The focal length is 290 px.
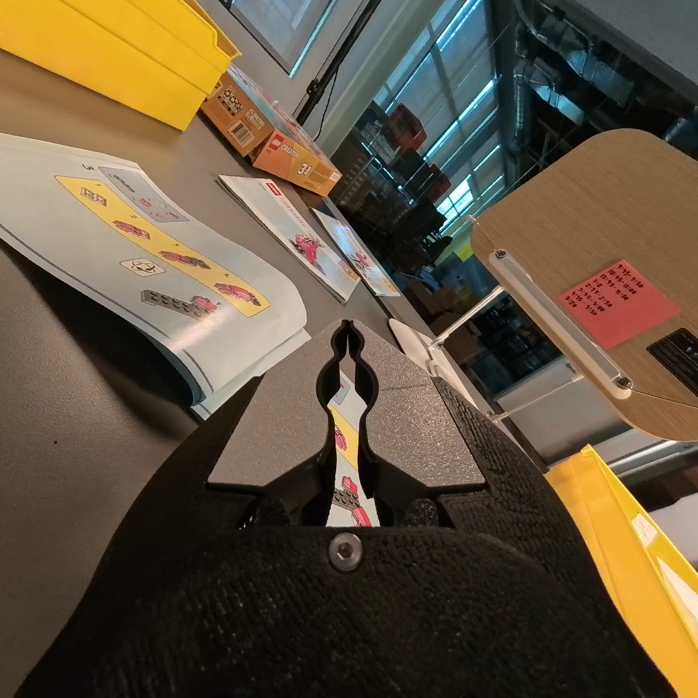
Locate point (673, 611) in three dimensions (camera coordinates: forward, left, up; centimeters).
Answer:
(14.3, -15.8, -12.8)

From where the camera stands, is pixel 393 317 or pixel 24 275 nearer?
pixel 24 275

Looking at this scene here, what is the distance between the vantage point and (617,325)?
1.058ft

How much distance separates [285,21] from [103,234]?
3665 millimetres

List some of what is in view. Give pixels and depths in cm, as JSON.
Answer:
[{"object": "orange box", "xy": [287, 155], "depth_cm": 45.7}, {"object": "grey table", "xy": [75, 434], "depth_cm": 10.7}, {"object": "open instruction booklet", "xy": [170, 264], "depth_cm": 17.4}]

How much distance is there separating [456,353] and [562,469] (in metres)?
2.53

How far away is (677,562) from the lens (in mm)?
294

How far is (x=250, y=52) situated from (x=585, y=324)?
11.573ft

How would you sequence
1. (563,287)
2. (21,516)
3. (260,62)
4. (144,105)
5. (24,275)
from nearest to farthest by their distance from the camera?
(21,516), (24,275), (144,105), (563,287), (260,62)

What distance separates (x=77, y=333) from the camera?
0.13 m

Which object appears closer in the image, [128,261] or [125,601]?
[125,601]

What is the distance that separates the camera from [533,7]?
2.74 metres

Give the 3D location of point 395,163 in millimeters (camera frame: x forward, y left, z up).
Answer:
(3889, -620, 2460)

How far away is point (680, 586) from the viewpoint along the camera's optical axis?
20.9cm

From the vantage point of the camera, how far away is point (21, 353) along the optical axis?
111 mm

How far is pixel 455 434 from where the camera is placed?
76mm

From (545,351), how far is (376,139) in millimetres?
3347

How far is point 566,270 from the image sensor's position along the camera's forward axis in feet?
1.16
